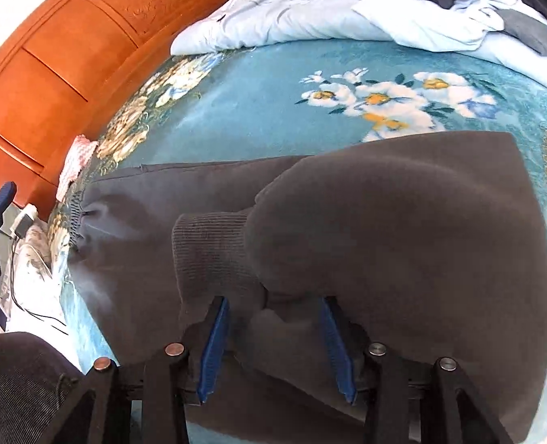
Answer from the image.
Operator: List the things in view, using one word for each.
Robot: Garment, blanket, gripper, headboard, bedding, cable
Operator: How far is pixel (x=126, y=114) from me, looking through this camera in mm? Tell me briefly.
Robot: 610 mm.
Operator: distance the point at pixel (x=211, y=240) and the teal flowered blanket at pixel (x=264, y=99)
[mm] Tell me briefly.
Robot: Looks like 237 mm.
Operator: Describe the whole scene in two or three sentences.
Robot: A dark grey garment lies partly folded on a teal cloth printed with white and yellow flowers, with two blue-tipped black gripper fingers in front of it. Pale fabric is bunched up along the top of the view, and an orange-brown wooden panel stands at the upper left.
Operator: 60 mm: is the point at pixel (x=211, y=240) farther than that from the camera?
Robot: yep
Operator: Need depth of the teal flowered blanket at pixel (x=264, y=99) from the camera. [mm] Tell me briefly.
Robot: Depth: 303 mm.
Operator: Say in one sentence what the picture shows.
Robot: A gripper with blue-tipped fingers is positioned over a dark grey piece of clothing spread on a flowered teal bed cover.
